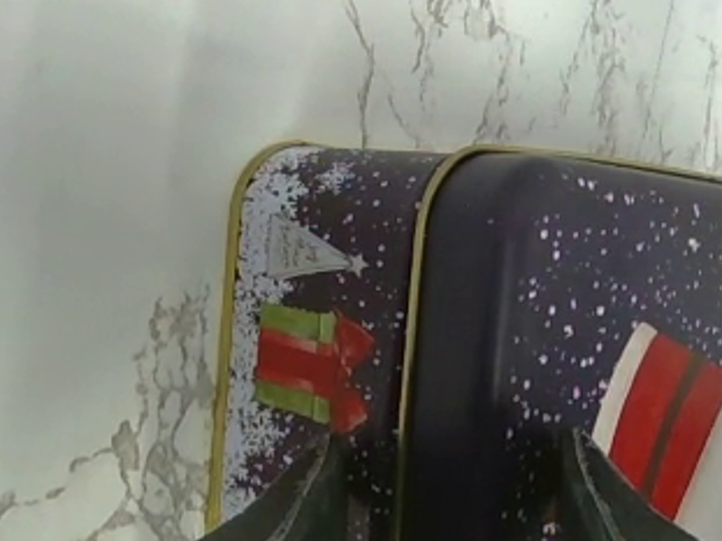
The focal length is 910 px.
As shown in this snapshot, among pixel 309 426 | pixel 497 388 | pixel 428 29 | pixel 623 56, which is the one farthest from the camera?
pixel 623 56

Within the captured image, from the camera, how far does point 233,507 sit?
17.0cm

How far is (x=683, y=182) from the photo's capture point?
169 mm

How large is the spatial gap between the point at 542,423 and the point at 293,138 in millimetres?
75

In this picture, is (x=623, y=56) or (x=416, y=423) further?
(x=623, y=56)

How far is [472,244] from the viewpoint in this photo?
13.3 cm

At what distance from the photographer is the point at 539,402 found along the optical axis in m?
0.138

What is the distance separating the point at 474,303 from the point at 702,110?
203 mm

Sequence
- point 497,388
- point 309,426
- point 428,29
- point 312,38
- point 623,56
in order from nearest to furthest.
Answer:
point 497,388, point 309,426, point 312,38, point 428,29, point 623,56

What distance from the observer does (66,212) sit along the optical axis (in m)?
0.148

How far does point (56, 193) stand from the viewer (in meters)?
0.147

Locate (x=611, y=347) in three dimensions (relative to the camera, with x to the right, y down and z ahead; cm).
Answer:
(4.3, 1.3, 15.2)

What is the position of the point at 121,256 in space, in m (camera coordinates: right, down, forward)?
(-0.039, -0.002, 0.156)

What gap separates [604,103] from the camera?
255mm

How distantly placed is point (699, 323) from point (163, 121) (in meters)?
0.109

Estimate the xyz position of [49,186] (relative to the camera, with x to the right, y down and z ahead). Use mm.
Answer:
(-47, -12, 146)

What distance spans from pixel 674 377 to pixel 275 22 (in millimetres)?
101

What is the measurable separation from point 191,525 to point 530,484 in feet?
0.231

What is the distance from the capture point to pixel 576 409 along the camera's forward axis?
146 millimetres

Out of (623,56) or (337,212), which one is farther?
(623,56)

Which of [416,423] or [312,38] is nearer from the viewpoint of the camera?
[416,423]

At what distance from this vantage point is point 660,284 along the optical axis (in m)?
0.162
